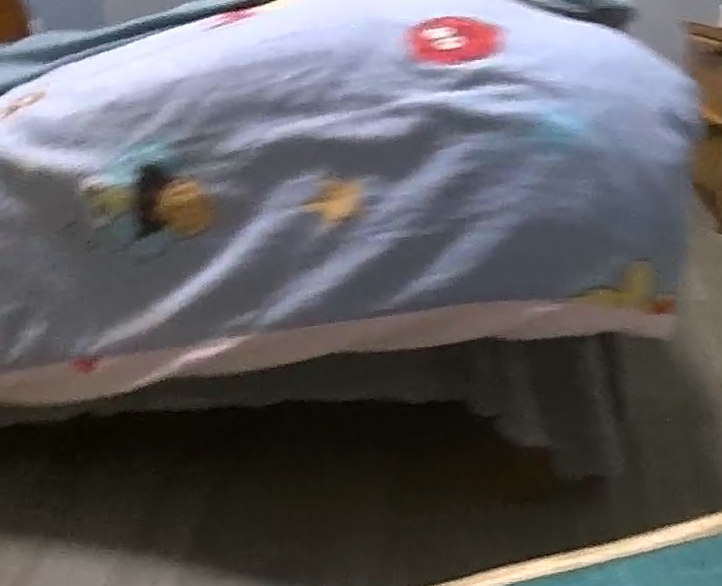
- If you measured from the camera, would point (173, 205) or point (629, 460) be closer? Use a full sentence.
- Comparing how far point (173, 205) and point (629, 460) are from the camera, the nearer is point (173, 205).
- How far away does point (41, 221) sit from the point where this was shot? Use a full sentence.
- From the lens, point (41, 221) is about 24 inches away.
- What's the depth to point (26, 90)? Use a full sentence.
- The depth at point (26, 90) is 30 inches.
